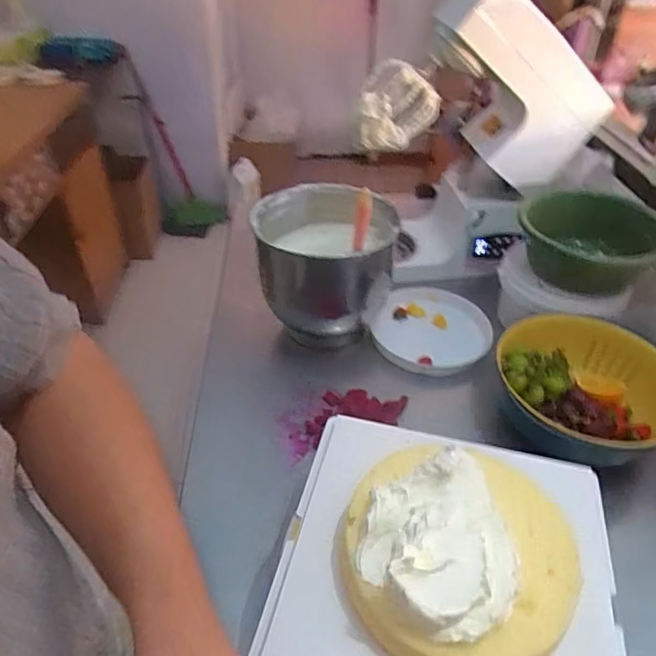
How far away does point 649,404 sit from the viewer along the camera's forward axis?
2.537 ft

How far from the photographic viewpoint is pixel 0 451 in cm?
27.7

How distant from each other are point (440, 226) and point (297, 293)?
40.2cm

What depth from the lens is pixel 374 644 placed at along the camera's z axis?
40.8 centimetres

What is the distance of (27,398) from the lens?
1.097ft

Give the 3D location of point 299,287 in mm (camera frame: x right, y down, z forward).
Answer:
(-42, -60, 786)

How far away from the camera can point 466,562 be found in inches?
15.62

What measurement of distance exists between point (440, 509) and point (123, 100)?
78.36 inches

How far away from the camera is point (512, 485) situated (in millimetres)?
478

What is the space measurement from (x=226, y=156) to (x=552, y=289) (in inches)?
66.39

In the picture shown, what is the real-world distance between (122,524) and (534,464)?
1.337 feet

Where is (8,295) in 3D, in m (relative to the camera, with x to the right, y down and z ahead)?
(-0.187, -0.019, 0.312)

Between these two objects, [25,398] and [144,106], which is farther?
[144,106]

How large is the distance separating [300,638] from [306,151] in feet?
7.642

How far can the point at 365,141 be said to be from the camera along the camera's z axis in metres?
0.874

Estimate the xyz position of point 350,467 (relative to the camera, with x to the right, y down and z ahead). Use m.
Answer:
(0.024, 0.151, 0.573)

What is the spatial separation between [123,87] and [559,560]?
2.044m

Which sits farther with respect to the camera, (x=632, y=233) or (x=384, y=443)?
(x=632, y=233)

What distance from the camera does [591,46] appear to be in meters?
1.238

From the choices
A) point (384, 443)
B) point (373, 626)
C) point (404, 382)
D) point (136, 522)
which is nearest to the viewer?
point (136, 522)

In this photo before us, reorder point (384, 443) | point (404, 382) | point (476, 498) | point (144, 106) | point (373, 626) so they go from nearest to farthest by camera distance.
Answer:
point (373, 626), point (476, 498), point (384, 443), point (404, 382), point (144, 106)

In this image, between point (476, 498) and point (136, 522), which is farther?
point (476, 498)

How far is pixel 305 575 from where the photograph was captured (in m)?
0.543
